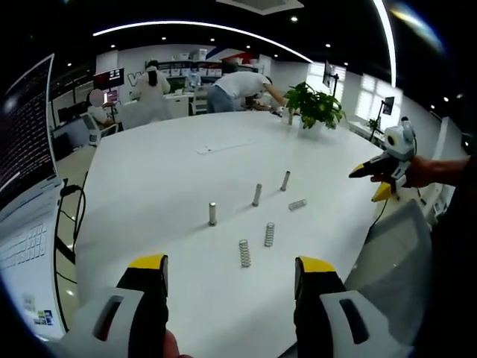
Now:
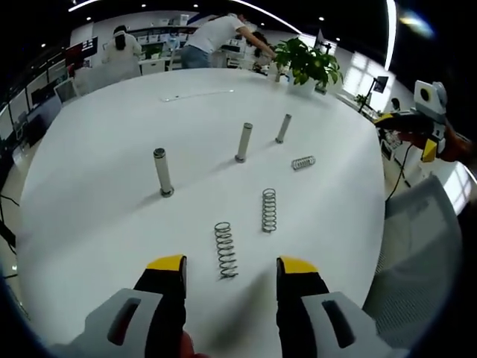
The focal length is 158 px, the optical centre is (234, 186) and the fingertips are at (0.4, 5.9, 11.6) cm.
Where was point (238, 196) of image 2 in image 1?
[252, 227]
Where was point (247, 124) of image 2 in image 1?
[259, 184]
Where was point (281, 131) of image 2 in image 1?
[284, 183]
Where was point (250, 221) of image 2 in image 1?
[258, 240]
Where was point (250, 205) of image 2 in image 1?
[258, 232]
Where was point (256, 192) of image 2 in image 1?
[263, 225]
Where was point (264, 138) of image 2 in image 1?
[273, 186]
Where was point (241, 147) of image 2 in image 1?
[255, 197]
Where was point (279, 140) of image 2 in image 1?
[282, 189]
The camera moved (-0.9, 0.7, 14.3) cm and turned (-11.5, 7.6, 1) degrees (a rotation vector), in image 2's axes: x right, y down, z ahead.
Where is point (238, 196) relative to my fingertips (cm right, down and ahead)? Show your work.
Match in image 1: (252, 227)
Lens distortion: small
Corrected for the turn = (252, 227) rotated by (11.5, -7.6, -1) degrees = (231, 194)
Shift in x = 231 - 238 = -7 px, too small to triangulate
Depth ≈ 18.5 cm
Right of the camera = (x - centre x) * depth / focal length = (238 - 234) * 18.5 / 158 = 0.5 cm
Down from the camera = (y - centre y) * depth / focal length = (196 - 186) * 18.5 / 158 = 1.2 cm
From the fingertips = (right, down, depth) - fingertips = (0.5, 1.2, 18.5) - (0.4, 5.9, 11.6) = (0.1, -4.7, 6.9) cm
Between the fingers? no
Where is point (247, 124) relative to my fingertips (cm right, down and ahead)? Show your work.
Match in image 1: (259, 184)
Lens distortion: too large to triangulate
Depth ≈ 18.8 cm
Right of the camera ≈ 1.6 cm
Down from the camera ≈ -7.8 cm
From the fingertips = (right, down, depth) - fingertips = (1.6, -7.8, 18.8) - (0.4, 5.9, 11.6) = (1.2, -13.7, 7.2) cm
Between the fingers? no
